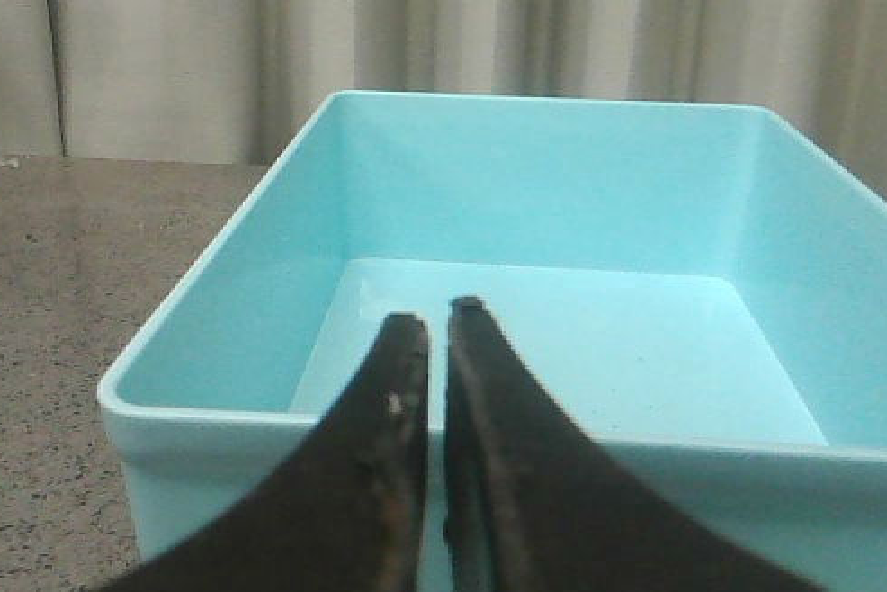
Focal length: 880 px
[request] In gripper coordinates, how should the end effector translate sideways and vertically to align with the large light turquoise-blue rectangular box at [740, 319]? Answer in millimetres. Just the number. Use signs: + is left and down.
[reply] [-156, 155]
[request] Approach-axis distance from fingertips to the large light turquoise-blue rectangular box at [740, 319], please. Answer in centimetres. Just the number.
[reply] 28.9
